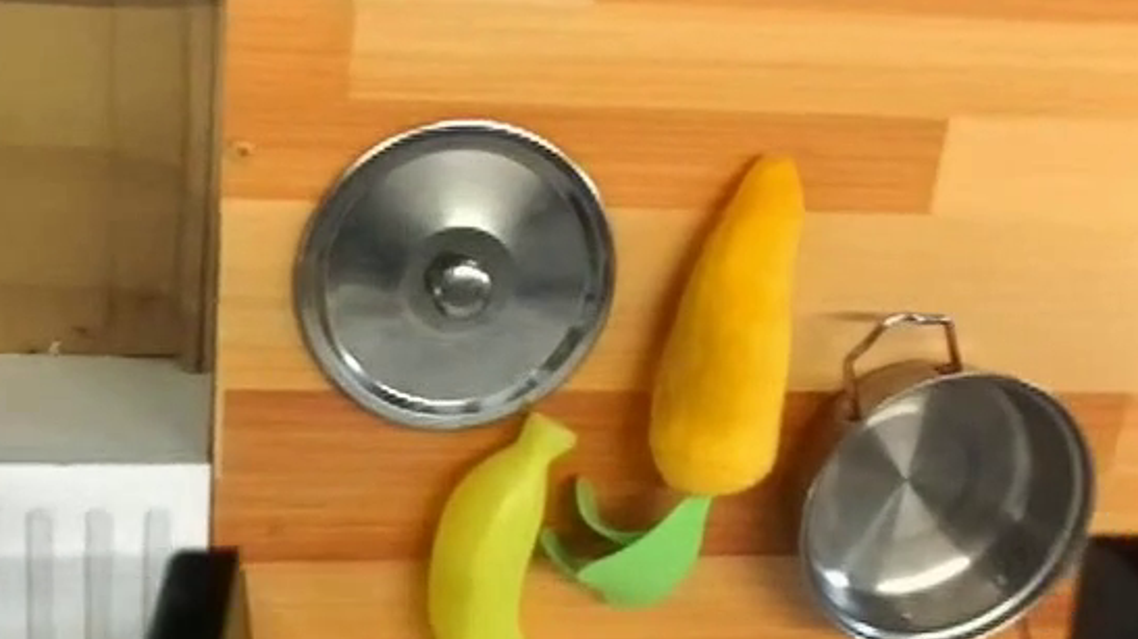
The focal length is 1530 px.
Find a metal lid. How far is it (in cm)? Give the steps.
Position in the image: (456, 265)
Endpoints: (356, 400), (556, 149)
Size in the image = sqrt((556 - 356)^2 + (400 - 149)^2) = 321 px
Physical size ≈ 9.7 cm
Distance from the camera = focal length * physical size / size in the image = 1530 * 9.7 / 321 = 46.2 cm
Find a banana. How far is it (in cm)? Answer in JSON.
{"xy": [494, 515], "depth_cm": 47.7}
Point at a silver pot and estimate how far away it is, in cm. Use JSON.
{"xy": [955, 483], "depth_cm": 48.6}
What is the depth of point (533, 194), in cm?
46.0
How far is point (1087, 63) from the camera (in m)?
0.467
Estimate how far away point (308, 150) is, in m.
0.448
